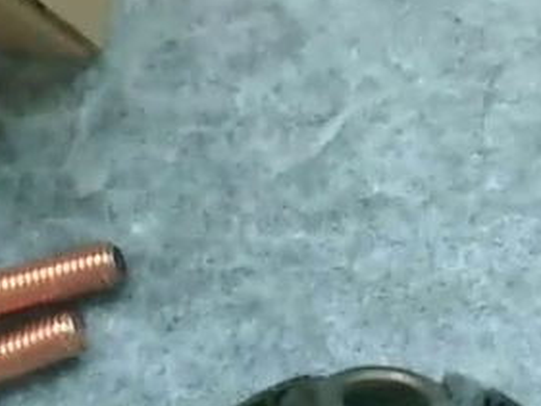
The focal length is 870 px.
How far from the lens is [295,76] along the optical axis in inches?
7.22

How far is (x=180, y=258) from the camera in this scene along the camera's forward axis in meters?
0.183

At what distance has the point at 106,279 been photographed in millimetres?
181

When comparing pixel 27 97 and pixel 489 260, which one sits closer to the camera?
pixel 489 260

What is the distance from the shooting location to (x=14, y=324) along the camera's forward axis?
0.612 ft

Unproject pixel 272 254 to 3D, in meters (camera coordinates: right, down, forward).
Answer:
(0.000, 0.011, 0.179)

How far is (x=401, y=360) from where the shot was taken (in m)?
0.170

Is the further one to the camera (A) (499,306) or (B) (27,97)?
(B) (27,97)

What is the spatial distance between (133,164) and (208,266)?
27 mm

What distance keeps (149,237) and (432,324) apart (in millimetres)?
61

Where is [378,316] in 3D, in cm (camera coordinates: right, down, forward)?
(2.1, 2.3, 17.3)

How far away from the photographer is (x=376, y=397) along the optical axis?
0.118 metres

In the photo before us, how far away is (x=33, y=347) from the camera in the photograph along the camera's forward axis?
180 millimetres

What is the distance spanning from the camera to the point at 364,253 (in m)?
0.175

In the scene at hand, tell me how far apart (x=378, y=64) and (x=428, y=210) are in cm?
3.2

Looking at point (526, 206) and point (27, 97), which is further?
point (27, 97)

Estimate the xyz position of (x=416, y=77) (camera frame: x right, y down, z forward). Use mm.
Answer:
(30, -26, 178)

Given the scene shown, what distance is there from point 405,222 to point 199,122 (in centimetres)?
4.8

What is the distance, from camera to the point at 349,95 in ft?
0.592

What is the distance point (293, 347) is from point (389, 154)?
1.72 inches

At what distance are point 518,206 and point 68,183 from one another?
3.66 inches
